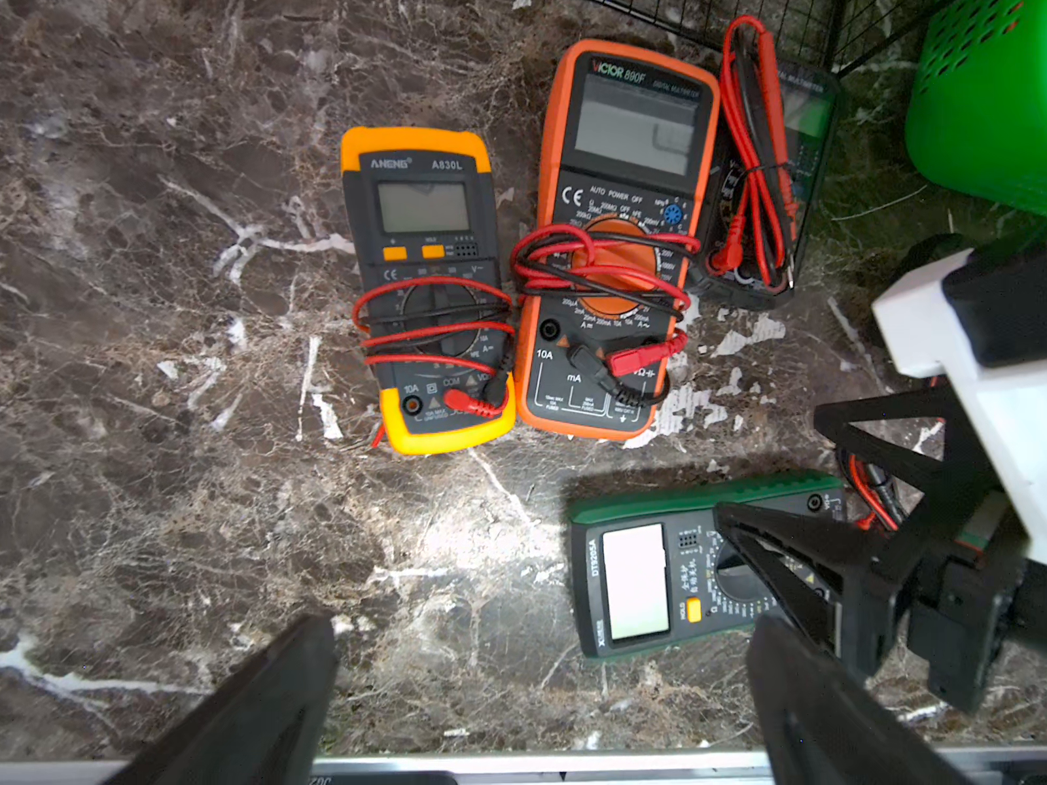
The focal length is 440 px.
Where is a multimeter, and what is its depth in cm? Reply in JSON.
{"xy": [417, 181], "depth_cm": 20.3}
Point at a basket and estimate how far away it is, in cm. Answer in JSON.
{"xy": [1006, 140], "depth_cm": 20.0}
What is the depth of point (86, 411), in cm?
23.1
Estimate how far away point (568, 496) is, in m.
0.266
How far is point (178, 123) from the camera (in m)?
0.222
